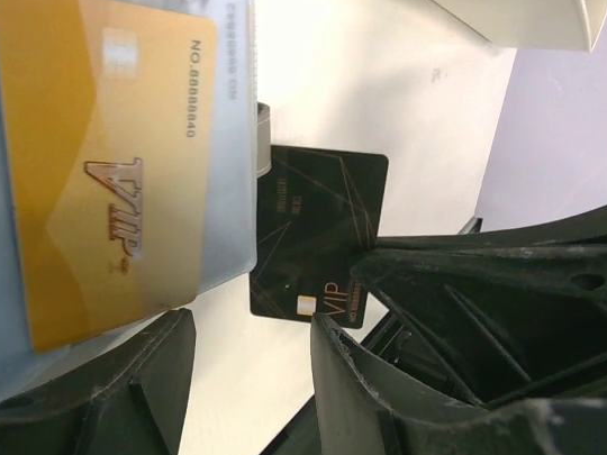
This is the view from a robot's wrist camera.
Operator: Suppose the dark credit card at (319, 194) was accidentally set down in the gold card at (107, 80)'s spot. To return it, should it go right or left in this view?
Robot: Right
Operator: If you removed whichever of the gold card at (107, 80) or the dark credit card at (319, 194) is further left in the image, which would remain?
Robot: The dark credit card
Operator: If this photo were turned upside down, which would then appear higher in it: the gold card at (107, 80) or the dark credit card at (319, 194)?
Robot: The dark credit card
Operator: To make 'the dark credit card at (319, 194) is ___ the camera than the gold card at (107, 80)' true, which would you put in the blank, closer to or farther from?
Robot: Farther from
